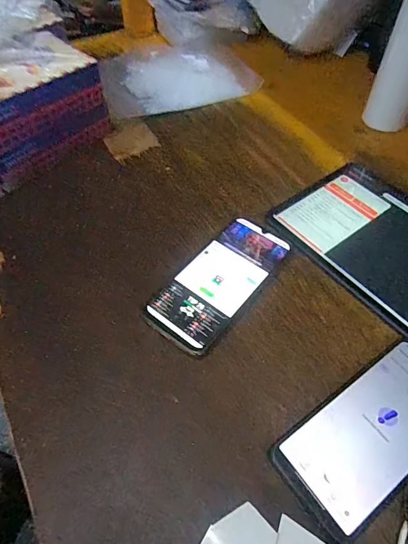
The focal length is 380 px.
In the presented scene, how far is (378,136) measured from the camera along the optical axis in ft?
1.801

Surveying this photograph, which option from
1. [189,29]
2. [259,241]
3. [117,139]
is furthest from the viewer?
[189,29]

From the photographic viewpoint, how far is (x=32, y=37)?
0.491 m

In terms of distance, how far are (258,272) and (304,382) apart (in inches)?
4.66

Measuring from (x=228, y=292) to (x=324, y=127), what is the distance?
0.337m

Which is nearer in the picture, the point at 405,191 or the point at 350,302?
the point at 350,302

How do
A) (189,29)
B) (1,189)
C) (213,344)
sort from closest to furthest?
(213,344) → (1,189) → (189,29)

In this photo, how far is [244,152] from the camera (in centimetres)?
51.7

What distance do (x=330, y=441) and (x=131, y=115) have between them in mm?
494

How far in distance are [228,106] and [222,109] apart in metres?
0.011

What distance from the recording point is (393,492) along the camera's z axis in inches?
10.78

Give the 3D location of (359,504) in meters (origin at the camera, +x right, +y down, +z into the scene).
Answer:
(0.112, 0.167, 0.269)

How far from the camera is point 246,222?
0.432m

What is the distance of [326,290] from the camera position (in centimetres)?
38.8

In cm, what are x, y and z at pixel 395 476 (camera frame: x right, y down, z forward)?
(14.2, 15.2, 27.9)

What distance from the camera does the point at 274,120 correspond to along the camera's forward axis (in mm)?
556

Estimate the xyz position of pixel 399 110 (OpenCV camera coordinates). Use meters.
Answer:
(0.277, -0.229, 0.531)

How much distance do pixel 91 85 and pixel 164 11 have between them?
1.001 ft

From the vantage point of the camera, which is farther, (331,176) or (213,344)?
(331,176)

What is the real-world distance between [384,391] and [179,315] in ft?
0.628

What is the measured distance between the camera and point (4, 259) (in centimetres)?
41.7

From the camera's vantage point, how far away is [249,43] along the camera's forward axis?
68.4cm

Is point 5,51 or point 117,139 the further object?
point 117,139
